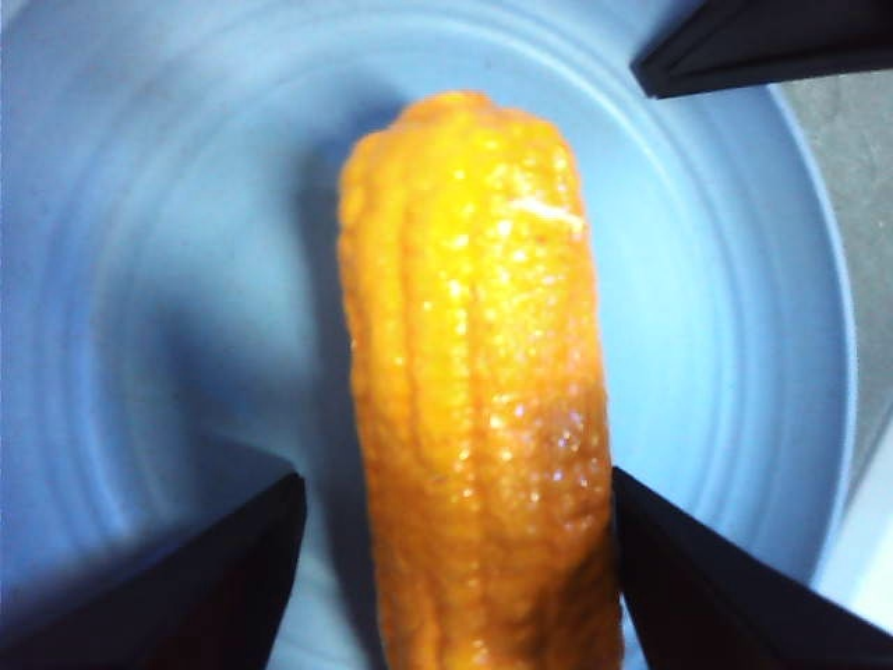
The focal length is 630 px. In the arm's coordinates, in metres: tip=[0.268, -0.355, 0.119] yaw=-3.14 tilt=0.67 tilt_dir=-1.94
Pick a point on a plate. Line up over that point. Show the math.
Plate: at (177, 136)
Where the gripper would land: (462, 488)
Gap right in the image ≈ -0.056 m
Gap up in the image ≈ 0.063 m
Image right, in the arm's axes = (cos(yaw), sin(yaw)) = (cos(-3.14), sin(-3.14)) = (-1.000, -0.002)
Image up, in the arm's axes = (-sin(yaw), cos(yaw)) = (0.002, -1.000)
Move = gap right × image right + gap up × image up = -0.056 × (-1.000, -0.002) + 0.063 × (0.002, -1.000) = (0.056, -0.063) m
Target = tip + move = (0.268, -0.355) + (0.056, -0.063) = (0.324, -0.418) m
Length of the move = √(0.056² + (-0.063)²) = 0.084 m
Lined up before the move (within 0.02 m)? 0.084 ≥ 0.02, so no
